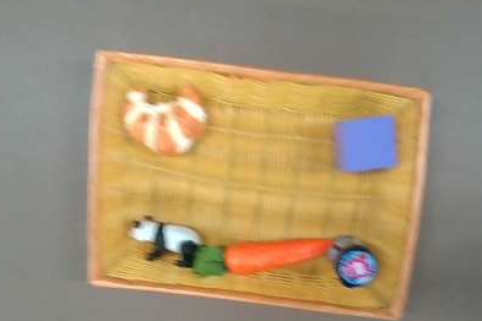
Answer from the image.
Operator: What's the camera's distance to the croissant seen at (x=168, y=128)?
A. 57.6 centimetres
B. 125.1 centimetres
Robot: A. 57.6 centimetres
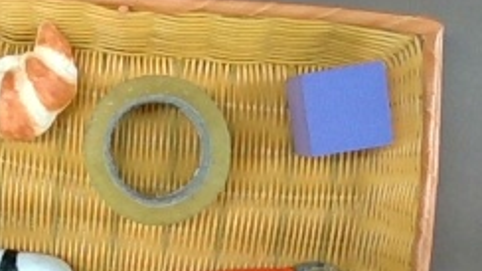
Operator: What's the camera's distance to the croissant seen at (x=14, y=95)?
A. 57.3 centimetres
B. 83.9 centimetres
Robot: A. 57.3 centimetres
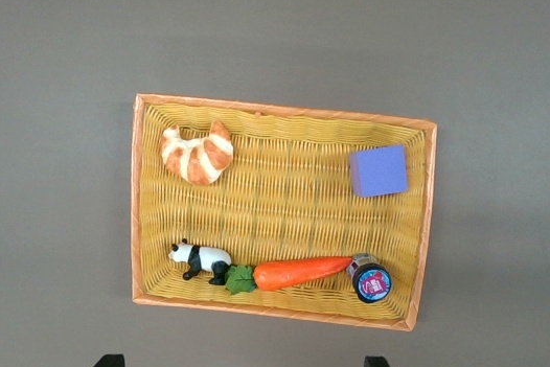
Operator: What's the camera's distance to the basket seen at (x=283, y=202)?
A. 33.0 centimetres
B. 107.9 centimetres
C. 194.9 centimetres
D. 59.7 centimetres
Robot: D. 59.7 centimetres
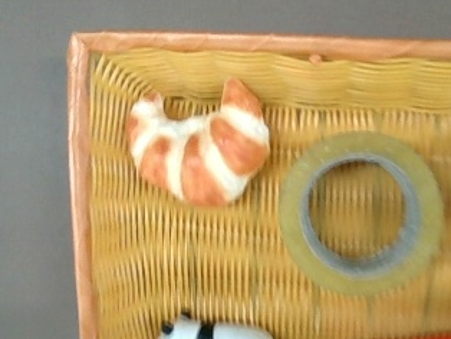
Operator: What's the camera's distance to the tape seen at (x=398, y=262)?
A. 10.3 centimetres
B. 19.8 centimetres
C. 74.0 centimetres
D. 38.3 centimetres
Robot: D. 38.3 centimetres
